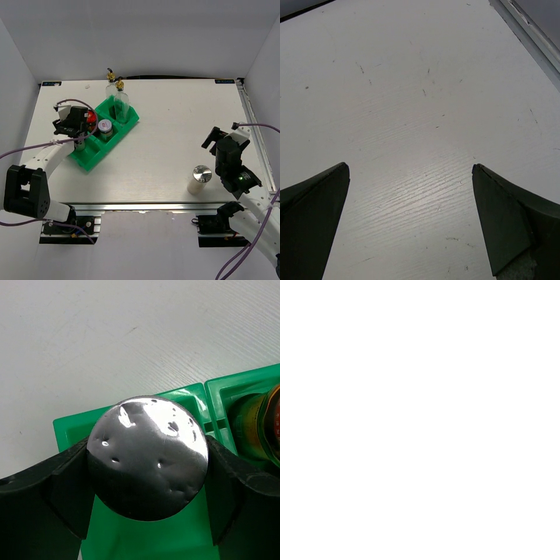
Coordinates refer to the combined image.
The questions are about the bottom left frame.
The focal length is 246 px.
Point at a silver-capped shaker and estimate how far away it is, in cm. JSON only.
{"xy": [147, 456], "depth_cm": 11.1}
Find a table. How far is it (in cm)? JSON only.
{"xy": [121, 335], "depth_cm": 27.4}
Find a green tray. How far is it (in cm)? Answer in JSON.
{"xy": [71, 429], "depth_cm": 18.8}
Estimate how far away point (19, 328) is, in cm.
27.8
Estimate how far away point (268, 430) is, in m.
0.142
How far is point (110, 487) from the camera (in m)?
0.112
